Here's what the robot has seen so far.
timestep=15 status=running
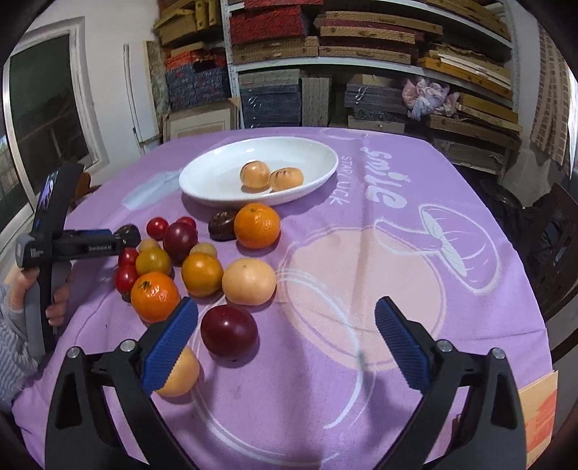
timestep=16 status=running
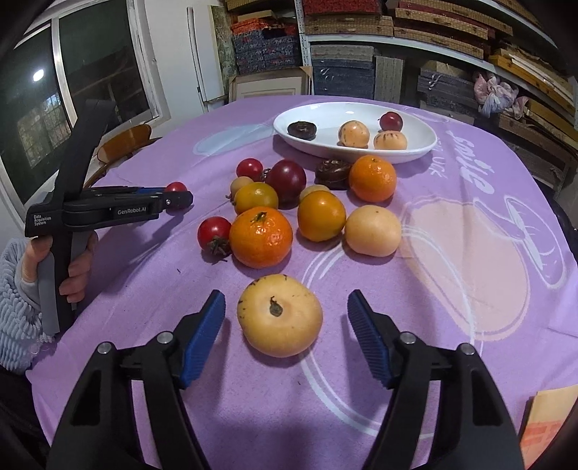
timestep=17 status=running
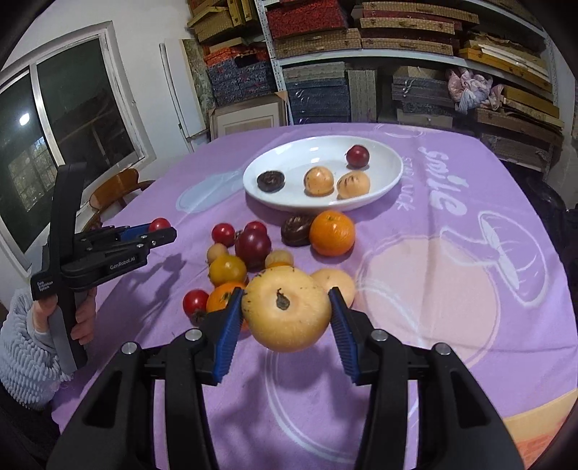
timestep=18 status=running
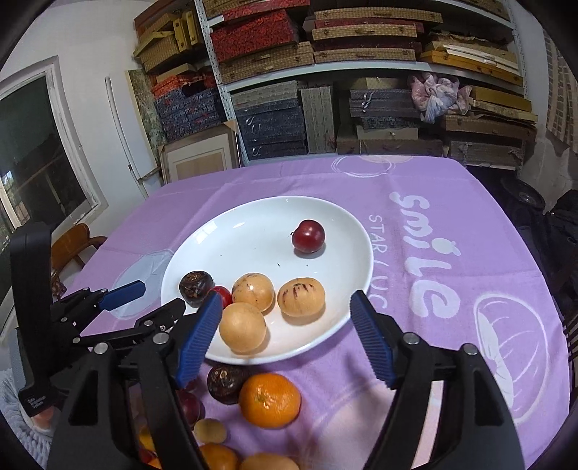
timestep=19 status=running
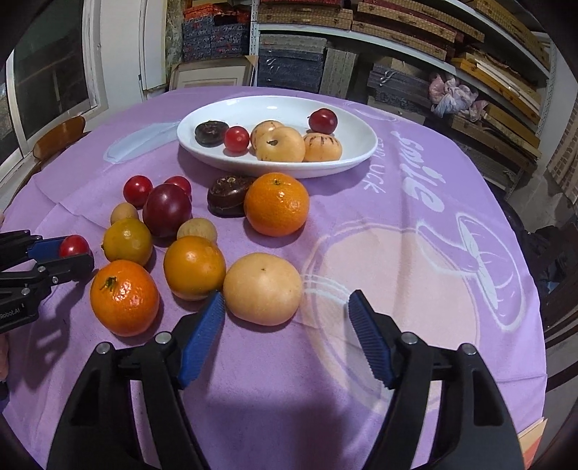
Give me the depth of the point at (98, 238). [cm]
About 15.1 cm
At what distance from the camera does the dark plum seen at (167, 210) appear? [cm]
About 13.9 cm
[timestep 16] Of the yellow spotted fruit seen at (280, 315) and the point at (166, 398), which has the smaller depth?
The point at (166, 398)
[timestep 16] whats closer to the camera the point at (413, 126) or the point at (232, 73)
The point at (413, 126)
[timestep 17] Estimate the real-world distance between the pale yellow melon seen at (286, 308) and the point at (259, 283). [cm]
About 1.8 cm
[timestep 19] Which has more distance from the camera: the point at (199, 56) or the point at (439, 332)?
The point at (199, 56)
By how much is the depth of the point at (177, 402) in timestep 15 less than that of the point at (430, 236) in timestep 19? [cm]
7.0 cm
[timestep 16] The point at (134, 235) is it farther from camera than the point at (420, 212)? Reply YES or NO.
YES
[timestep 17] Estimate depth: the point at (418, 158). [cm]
About 36.5 cm
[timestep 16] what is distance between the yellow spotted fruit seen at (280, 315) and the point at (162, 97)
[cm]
About 155.3 cm
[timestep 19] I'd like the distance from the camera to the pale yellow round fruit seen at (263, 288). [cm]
About 10.9 cm
